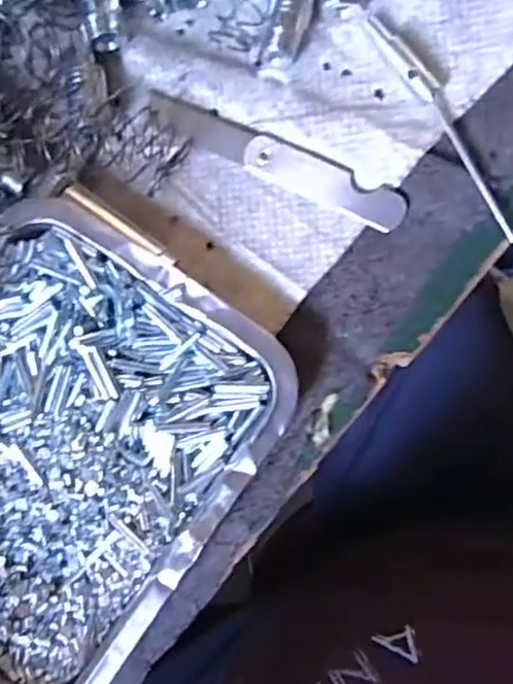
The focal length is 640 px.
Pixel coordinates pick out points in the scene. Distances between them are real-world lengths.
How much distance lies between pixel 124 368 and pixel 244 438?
7.5 centimetres

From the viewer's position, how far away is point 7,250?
32.2 cm

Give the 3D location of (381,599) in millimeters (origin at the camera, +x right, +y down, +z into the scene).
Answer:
(92, 194, 482)

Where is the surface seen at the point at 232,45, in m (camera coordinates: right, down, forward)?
(-0.015, -0.154, 0.344)

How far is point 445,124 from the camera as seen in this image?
1.116ft

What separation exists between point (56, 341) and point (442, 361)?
0.302 metres

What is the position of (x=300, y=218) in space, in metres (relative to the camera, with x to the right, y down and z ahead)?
(0.021, -0.064, 0.348)

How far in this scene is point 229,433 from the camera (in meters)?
0.333

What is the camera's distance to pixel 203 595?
0.355 m

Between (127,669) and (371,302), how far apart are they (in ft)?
0.819

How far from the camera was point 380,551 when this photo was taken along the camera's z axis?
490mm

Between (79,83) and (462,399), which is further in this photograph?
(462,399)

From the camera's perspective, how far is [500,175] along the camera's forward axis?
344 millimetres

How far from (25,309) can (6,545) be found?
0.138 metres

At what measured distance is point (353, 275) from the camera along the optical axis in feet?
1.140

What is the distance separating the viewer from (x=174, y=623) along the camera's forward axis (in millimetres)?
352

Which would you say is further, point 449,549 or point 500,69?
point 449,549

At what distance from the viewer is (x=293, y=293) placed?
345 mm

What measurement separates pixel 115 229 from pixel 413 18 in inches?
7.32

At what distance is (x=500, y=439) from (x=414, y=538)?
0.101 metres

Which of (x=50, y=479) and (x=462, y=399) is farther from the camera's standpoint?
(x=462, y=399)
